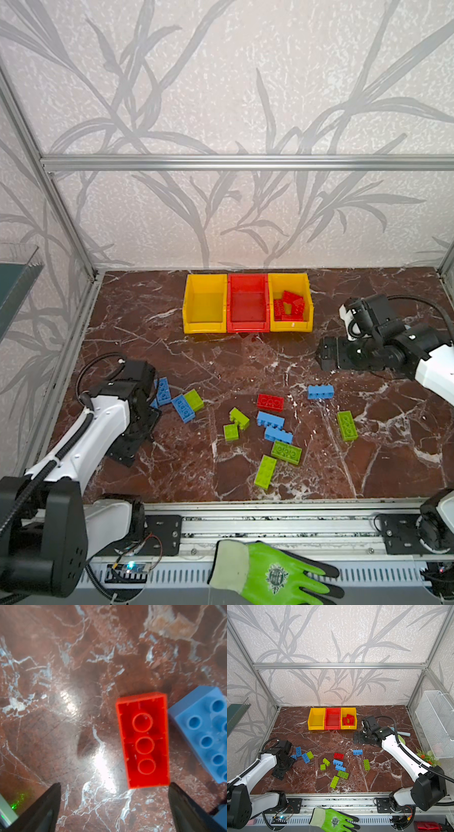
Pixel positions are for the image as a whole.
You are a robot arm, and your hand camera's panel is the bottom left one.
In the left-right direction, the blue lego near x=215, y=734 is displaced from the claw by 72 mm right.
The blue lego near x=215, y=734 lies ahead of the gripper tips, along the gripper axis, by 12 mm.
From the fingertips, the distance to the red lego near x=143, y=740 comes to 42 mm.
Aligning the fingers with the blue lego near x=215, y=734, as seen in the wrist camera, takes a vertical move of 38 mm up.
